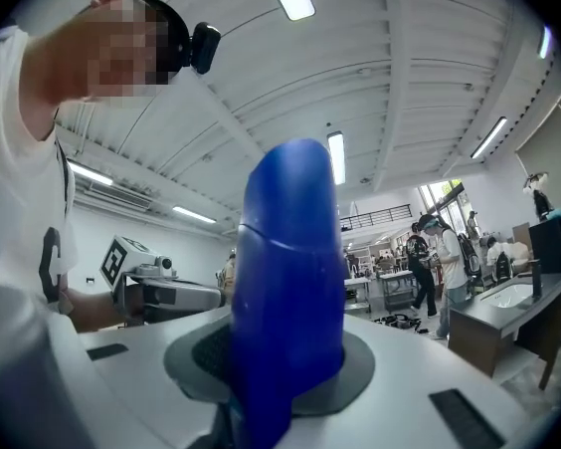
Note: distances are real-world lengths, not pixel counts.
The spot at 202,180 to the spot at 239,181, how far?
0.71 meters
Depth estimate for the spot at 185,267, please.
3.79 meters
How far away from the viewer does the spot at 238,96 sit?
1.31 meters
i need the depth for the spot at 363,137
2.01 meters
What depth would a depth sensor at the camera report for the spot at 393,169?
2.82 meters
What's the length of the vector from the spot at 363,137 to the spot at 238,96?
1.88 meters
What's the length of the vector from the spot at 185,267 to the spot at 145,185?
2.55 meters
